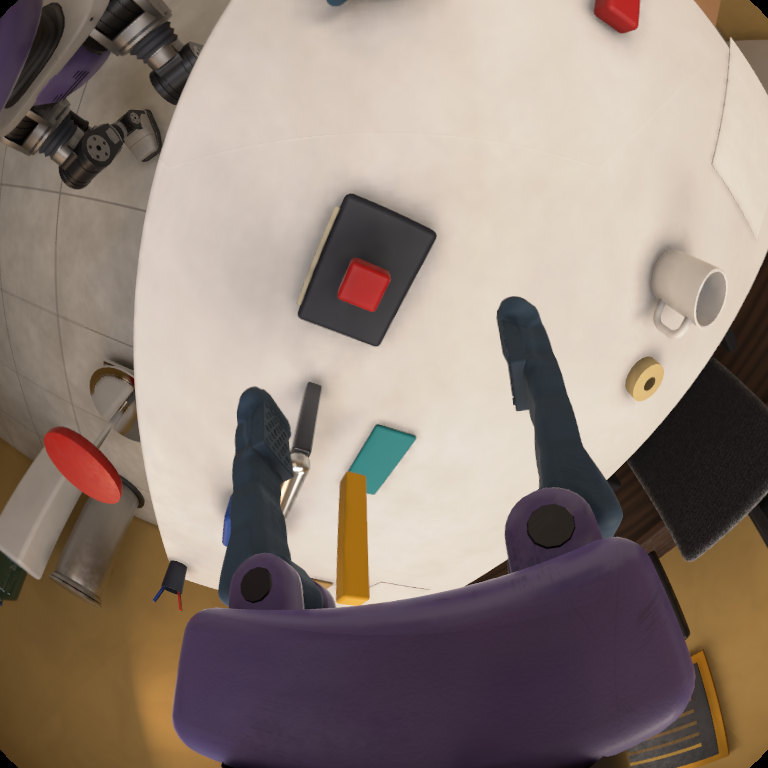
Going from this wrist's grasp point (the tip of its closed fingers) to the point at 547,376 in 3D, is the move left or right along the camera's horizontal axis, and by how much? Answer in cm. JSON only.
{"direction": "right", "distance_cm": 4.7}

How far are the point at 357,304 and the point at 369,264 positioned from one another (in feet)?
0.114

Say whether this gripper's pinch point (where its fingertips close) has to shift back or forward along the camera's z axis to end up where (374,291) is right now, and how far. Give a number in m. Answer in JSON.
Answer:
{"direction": "forward", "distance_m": 0.114}

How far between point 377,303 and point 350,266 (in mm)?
38

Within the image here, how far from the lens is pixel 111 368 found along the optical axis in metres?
0.999

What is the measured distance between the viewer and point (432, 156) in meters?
0.233

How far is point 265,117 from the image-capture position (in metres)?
0.200

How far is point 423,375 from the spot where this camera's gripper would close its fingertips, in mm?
237

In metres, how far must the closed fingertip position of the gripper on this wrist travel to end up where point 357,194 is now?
0.202

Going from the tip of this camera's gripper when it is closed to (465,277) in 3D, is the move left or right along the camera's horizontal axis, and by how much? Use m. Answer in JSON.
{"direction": "right", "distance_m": 0.082}

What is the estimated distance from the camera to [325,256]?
0.265 m

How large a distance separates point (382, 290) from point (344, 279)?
0.032 m

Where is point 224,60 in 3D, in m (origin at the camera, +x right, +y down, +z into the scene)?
(-0.145, -0.295, 0.156)

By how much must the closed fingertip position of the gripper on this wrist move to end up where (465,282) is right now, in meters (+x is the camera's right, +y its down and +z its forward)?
(0.083, -0.096, 0.170)

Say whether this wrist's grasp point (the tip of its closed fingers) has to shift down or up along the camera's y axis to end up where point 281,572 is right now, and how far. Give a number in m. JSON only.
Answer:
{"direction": "down", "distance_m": 0.049}

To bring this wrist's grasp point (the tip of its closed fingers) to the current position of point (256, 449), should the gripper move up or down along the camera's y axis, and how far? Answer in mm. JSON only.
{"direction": "down", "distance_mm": 30}

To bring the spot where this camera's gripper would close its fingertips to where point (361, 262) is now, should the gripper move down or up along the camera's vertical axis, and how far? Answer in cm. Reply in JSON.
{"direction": "up", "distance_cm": 9.1}

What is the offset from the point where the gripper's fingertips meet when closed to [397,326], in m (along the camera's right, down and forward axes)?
(0.014, -0.054, 0.195)

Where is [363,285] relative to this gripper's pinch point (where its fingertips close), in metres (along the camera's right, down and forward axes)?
(-0.016, -0.072, 0.111)

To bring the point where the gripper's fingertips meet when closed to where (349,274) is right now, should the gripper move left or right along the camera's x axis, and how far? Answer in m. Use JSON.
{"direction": "left", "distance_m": 0.027}
